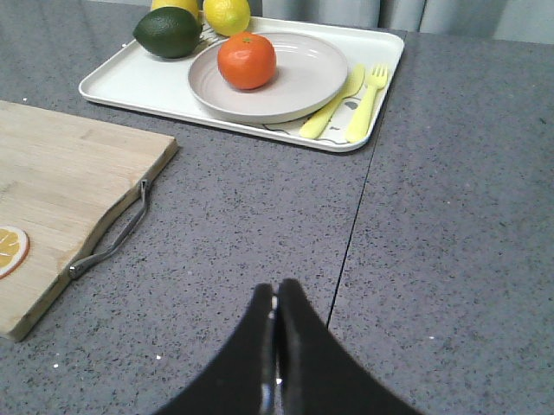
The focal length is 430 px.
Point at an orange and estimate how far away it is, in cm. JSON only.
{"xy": [247, 58], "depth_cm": 50.0}
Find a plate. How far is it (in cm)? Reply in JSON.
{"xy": [312, 68], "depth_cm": 57.2}
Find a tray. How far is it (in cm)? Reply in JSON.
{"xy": [137, 81], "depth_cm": 57.0}
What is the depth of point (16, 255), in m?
0.356
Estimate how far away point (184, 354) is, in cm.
31.0
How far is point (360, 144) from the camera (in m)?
0.444
